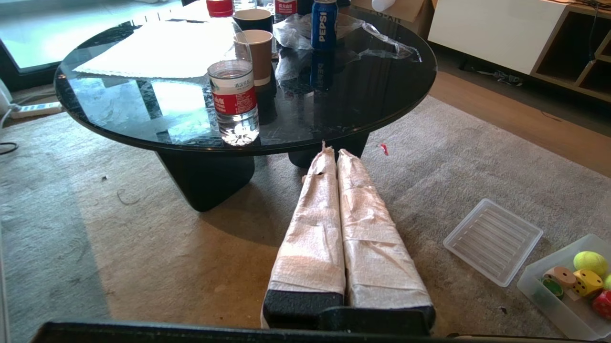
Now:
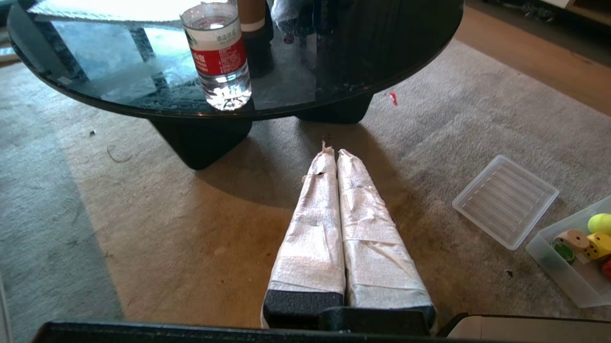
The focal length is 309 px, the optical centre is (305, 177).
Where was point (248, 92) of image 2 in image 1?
[256, 131]
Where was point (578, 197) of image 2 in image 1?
[562, 238]
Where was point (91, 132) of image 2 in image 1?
[103, 177]
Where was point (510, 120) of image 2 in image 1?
[492, 168]
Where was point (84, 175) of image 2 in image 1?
[93, 216]
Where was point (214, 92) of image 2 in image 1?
[228, 130]
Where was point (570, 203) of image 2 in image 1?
[555, 243]
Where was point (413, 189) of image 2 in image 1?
[406, 230]
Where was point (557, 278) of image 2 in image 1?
[550, 315]
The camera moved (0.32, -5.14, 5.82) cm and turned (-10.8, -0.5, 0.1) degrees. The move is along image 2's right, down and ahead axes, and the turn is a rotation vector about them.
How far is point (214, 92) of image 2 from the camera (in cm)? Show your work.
Same point in image 1: (228, 130)
Lens distortion: small
Corrected for the turn = (228, 130) rotated by (10.8, 0.5, -0.1) degrees = (227, 68)
Shift in y = 68 - 92 = -24 px
Pixels from centre = 68 - 177 = -109 px
Depth = (focal length × move down - pixels from centre × move ahead) / shift = (309 × (-5.14) - (-109) × 5.82) / (-24) = (-1588.26 - (-634.38)) / (-24) = -953.88 / (-24) = 39.7 cm
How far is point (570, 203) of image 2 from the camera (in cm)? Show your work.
Same point in image 1: (555, 243)
Lens distortion: small
Corrected for the turn = (555, 243) rotated by (10.8, 0.5, -0.1) degrees = (554, 184)
Shift in y = 184 - 203 = -19 px
Pixels from centre = 184 - 177 = 7 px
Depth = (focal length × move down - pixels from centre × move ahead) / shift = (309 × (-5.14) - 7 × 5.82) / (-19) = (-1588.26 - 40.74) / (-19) = -1629 / (-19) = 85.7 cm
